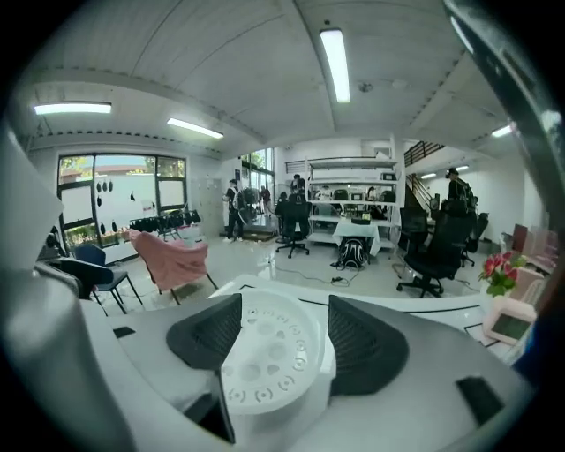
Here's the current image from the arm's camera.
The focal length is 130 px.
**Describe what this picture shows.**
A wide fisheye view from a gripper shows a bright white room with office chairs, a pink-covered chair, shelves, large windows and a few people in the background.

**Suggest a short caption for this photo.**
Fisheye view of a bright workspace

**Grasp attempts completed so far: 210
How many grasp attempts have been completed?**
210 grasp attempts have been completed so far.

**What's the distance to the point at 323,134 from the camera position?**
2.84 m

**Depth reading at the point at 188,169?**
3.32 m

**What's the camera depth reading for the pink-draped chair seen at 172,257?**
1.03 m

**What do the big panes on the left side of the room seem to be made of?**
Glass

